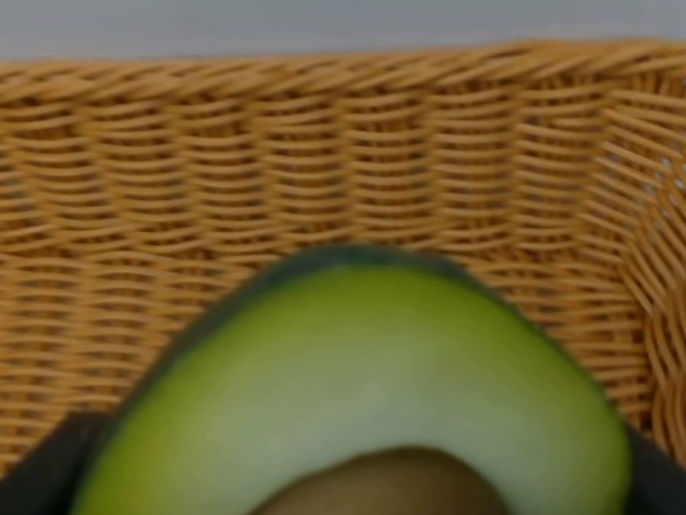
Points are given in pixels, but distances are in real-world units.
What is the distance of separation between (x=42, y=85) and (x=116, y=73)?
0.020 metres

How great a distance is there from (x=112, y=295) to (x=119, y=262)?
0.037ft

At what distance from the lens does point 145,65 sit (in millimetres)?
247

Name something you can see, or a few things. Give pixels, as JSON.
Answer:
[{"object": "halved avocado", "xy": [355, 432]}]

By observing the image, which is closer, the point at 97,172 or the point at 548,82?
the point at 548,82

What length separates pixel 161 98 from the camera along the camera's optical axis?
0.245 metres

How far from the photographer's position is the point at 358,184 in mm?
262

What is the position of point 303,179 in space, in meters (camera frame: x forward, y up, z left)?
(0.262, 0.022, 0.012)

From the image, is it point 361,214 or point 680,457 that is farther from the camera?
point 361,214

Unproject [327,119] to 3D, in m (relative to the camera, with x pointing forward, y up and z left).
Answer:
(0.248, 0.038, 0.004)

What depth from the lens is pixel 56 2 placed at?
0.245 metres

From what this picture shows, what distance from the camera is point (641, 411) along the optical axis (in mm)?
246

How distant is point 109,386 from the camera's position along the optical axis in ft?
0.873

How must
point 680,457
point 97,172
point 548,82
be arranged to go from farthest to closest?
point 97,172
point 548,82
point 680,457

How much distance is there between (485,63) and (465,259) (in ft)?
0.211

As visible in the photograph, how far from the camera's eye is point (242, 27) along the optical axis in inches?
9.82

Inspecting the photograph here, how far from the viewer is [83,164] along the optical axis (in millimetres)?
263

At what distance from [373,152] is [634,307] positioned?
85mm
